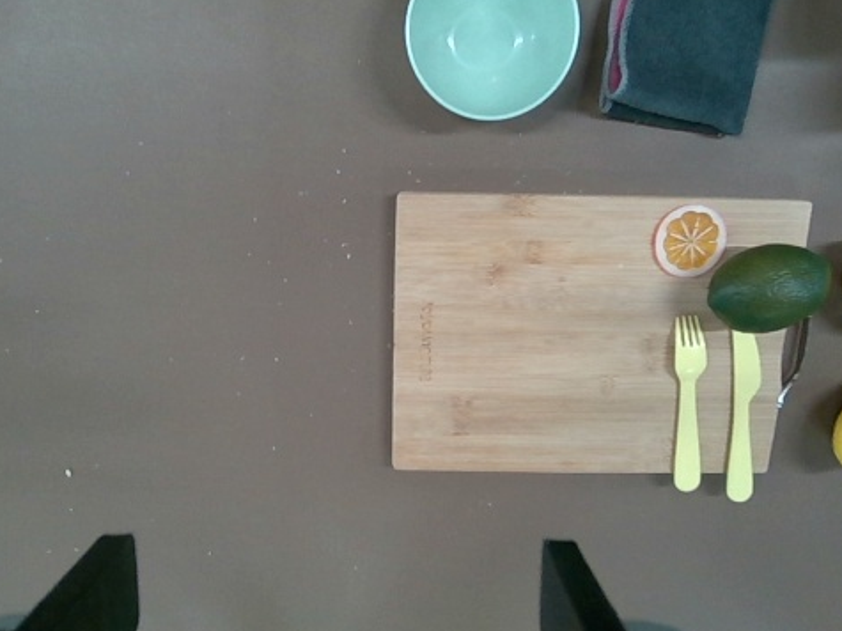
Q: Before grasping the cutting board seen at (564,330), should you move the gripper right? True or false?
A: true
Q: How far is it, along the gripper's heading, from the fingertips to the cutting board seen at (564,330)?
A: The fingertips would draw even with the cutting board seen at (564,330) after a forward move of 398 millimeters.
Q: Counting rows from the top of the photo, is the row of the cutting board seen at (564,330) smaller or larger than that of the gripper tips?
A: The row number is smaller for the cutting board seen at (564,330).
